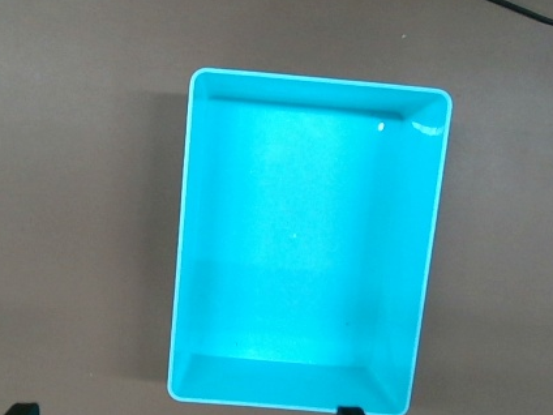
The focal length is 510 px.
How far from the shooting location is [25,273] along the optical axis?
555mm

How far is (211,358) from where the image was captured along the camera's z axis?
0.577 meters

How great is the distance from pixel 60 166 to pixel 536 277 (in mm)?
562

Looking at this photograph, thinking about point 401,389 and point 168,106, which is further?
point 168,106

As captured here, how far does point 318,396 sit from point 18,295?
357 millimetres

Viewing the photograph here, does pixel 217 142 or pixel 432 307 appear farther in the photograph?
pixel 432 307

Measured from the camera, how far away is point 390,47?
576 mm

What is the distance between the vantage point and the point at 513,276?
60.9 centimetres

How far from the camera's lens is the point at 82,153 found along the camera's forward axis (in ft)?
1.811

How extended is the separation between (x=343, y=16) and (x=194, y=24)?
162 mm

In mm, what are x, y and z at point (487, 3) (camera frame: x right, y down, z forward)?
(227, -221, 582)

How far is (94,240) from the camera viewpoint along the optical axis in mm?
560

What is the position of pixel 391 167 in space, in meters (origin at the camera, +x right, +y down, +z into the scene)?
(0.126, -0.043, 0.577)

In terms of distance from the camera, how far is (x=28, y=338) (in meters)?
0.561

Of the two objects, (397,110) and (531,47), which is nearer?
(397,110)

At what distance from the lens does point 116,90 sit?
55.1 cm

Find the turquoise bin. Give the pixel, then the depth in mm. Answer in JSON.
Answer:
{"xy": [301, 245], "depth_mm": 581}

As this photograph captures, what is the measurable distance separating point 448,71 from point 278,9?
0.198 meters
